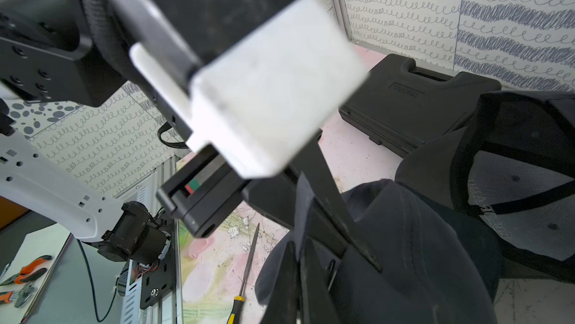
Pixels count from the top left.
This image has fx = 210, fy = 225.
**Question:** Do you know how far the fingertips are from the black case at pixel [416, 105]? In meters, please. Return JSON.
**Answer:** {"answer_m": 0.384}

